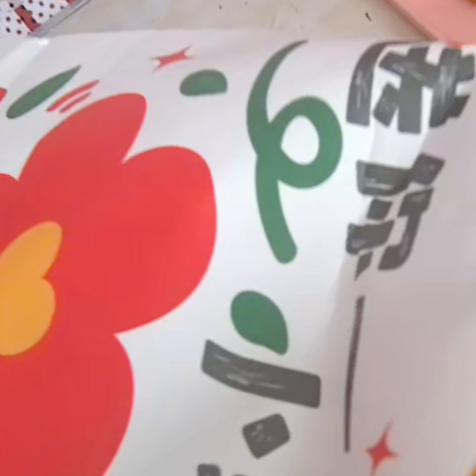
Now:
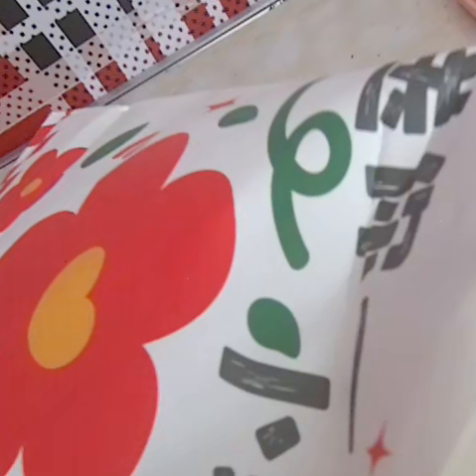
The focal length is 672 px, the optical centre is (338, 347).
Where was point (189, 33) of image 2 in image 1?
out of view
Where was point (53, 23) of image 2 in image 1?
out of view
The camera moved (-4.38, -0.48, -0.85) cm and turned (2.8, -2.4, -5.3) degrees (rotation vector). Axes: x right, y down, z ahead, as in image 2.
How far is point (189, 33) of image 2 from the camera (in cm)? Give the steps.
In image 1: out of view, so can't triangulate
Estimated depth ≈ 51.7 cm
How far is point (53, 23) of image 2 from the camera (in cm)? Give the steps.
In image 1: out of view, so can't triangulate
Estimated depth ≈ 48.1 cm
